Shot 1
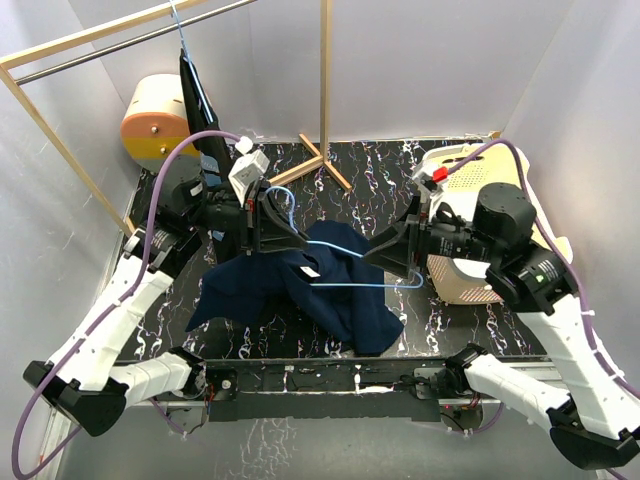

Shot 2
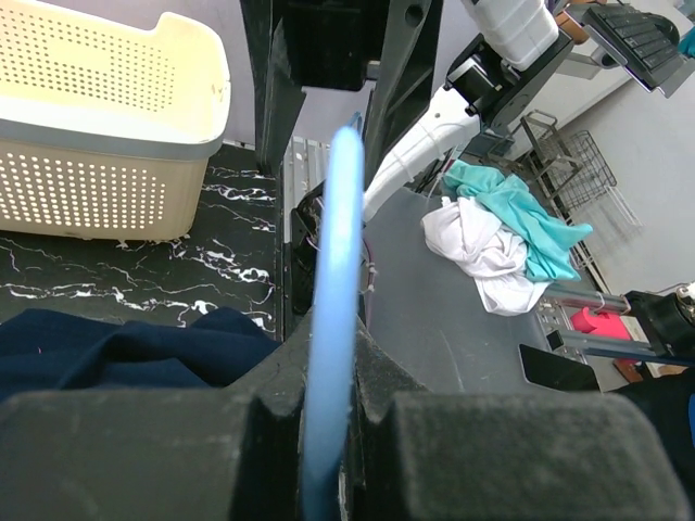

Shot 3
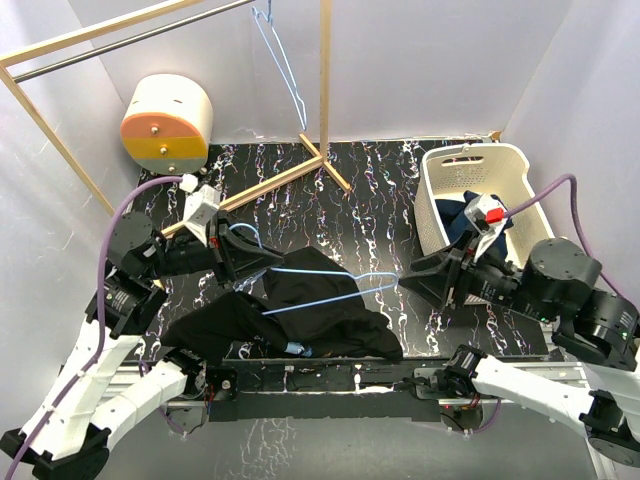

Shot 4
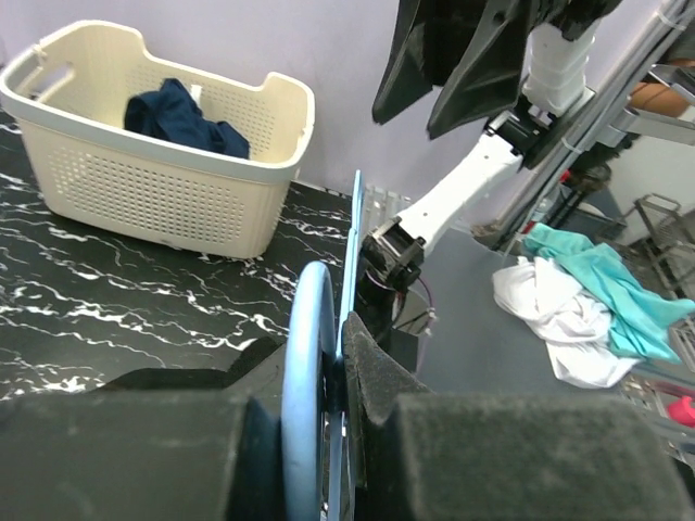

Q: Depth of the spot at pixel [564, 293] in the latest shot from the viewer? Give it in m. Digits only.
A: 0.757
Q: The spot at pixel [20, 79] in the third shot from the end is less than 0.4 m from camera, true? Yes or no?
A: no
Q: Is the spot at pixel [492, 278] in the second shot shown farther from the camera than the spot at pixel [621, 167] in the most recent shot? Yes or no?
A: no
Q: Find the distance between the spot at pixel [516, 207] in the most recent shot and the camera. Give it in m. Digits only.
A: 0.843
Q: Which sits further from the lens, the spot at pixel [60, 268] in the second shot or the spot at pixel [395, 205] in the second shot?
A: spot at pixel [395, 205] in the second shot
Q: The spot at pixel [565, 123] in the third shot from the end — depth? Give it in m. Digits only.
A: 2.577
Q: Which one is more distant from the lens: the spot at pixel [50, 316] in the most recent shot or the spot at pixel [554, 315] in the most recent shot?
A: spot at pixel [554, 315] in the most recent shot
